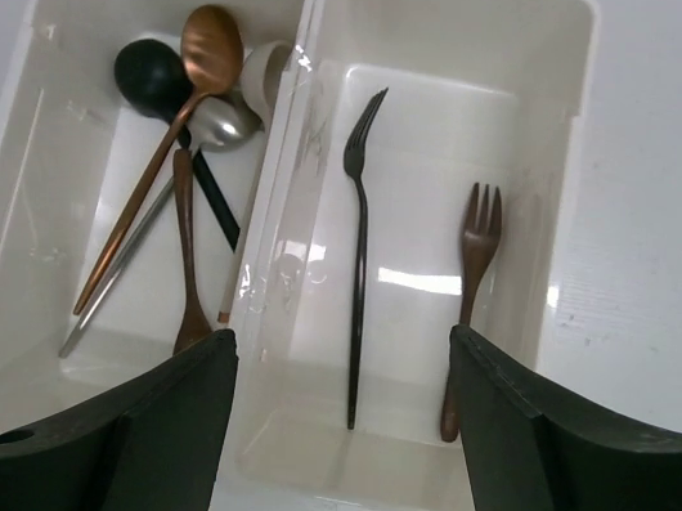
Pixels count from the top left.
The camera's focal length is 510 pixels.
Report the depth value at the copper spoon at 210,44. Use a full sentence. The range from the camera to the copper spoon at 210,44 is 12.3 inches.
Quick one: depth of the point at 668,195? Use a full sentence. The range from the camera to the point at 668,195 is 12.9 inches.
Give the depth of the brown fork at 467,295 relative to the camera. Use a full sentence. Along the camera's viewing axis, the brown fork at 467,295 is 12.6 inches out.
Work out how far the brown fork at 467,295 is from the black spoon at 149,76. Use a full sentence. The segment joining the brown fork at 467,295 and the black spoon at 149,76 has a length of 9.5 inches.
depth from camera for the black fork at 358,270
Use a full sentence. The distance from the camera to the black fork at 358,270 comes out to 12.8 inches.
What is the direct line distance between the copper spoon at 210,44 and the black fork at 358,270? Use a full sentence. Measured in 3D, the distance from the copper spoon at 210,44 to the black fork at 358,270 is 6.5 inches.
